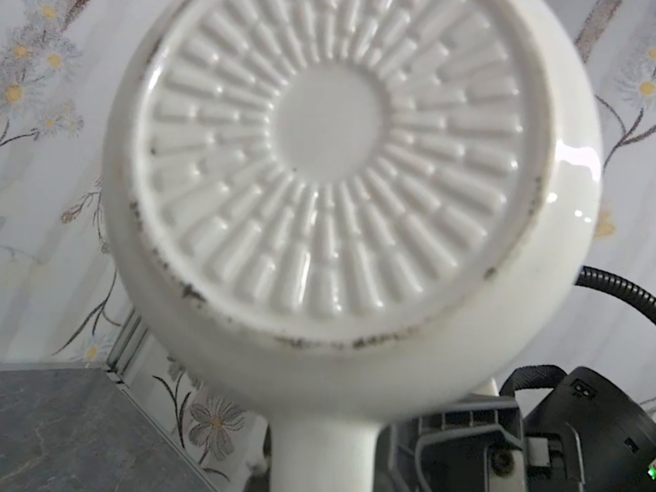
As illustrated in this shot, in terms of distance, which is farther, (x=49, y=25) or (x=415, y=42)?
(x=49, y=25)

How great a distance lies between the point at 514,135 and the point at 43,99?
2.251ft

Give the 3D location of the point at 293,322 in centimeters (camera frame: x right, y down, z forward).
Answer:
(-0.5, 1.0, 7.2)

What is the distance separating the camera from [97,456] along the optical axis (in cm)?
66.0

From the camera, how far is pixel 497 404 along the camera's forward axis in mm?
169

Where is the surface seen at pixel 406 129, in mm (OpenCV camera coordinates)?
(12, -17, 80)

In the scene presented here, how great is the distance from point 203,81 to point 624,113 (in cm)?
77.3

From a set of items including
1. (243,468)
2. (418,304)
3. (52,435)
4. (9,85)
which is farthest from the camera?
(243,468)

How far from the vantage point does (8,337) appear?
0.743 m

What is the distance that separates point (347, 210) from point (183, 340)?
29 millimetres

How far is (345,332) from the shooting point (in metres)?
0.070

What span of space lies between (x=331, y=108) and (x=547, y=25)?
0.119 feet

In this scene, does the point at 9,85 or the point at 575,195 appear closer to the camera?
the point at 575,195

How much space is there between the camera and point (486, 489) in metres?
0.162

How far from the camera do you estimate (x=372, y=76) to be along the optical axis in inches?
3.26

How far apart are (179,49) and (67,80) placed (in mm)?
653

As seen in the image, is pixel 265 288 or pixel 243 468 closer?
pixel 265 288

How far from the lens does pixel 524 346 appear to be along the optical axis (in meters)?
0.076

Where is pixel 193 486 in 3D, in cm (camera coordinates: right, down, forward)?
(-18.2, 30.1, 72.4)

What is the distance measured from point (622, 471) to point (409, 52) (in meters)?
0.216

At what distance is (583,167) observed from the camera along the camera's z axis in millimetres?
76

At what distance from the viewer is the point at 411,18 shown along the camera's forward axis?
0.274 ft

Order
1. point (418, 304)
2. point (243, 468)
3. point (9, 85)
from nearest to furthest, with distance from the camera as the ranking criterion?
1. point (418, 304)
2. point (9, 85)
3. point (243, 468)
